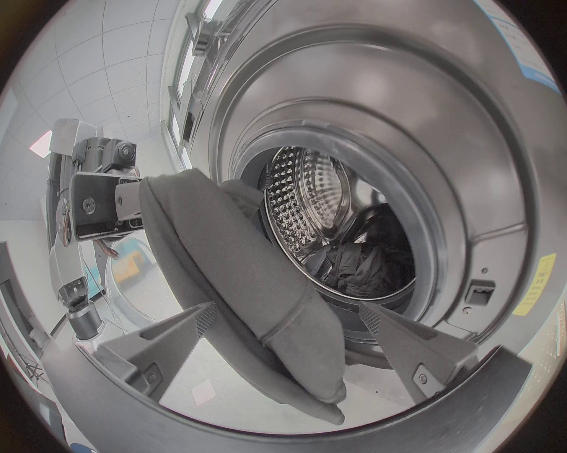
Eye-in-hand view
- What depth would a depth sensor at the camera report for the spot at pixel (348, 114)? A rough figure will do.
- 8 cm.
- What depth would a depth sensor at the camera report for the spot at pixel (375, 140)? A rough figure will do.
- 8 cm.
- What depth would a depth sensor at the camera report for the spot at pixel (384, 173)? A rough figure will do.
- 8 cm.
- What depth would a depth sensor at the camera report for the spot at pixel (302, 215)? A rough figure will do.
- 54 cm.
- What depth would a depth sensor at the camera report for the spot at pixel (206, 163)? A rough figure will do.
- 27 cm.
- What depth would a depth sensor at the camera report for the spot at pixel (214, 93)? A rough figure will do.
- 15 cm.
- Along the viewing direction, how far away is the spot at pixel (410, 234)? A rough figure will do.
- 9 cm.
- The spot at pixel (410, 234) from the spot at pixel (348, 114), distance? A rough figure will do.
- 9 cm.
